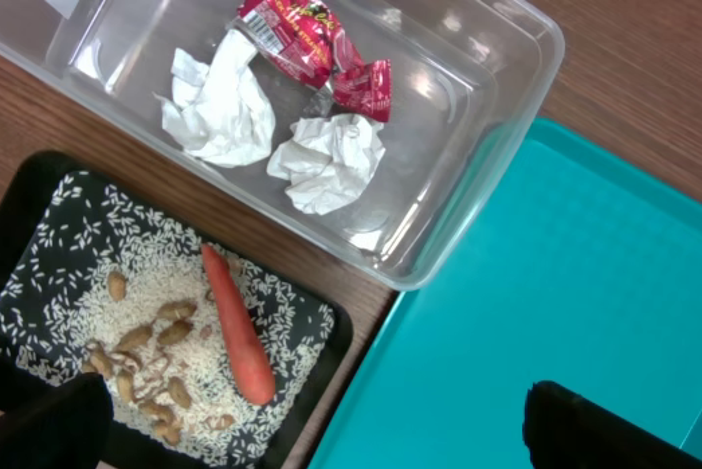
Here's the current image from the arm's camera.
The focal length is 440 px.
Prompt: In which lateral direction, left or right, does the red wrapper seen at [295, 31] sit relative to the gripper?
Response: That's left.

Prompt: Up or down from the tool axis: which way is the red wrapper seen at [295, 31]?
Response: In the end effector's frame, pointing straight at the red wrapper seen at [295, 31] requires the gripper to move up.

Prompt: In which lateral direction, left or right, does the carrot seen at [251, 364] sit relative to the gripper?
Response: That's left.

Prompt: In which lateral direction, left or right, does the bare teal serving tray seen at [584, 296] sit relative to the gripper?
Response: That's right.

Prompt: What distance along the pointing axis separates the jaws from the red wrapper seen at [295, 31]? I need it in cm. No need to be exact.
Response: The red wrapper seen at [295, 31] is 28 centimeters ahead.

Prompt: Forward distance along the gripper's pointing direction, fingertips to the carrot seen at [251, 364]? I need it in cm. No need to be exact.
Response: About 18 centimeters, forward only.

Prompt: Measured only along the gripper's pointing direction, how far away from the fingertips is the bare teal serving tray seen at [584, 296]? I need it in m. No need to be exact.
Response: Around 0.24 meters forward.

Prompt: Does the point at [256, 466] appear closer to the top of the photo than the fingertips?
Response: No.

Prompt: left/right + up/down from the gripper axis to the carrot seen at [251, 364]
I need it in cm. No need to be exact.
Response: The alignment correction needed for the carrot seen at [251, 364] in the gripper's frame is 5 centimeters left and 15 centimeters down.

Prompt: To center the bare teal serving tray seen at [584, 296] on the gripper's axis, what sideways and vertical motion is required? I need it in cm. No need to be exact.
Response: Aligning the claw with the bare teal serving tray seen at [584, 296] in the tool frame takes 22 centimeters right and 13 centimeters down.

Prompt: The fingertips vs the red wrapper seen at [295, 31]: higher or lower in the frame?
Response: In the frame, the fingertips appear lower than the red wrapper seen at [295, 31].

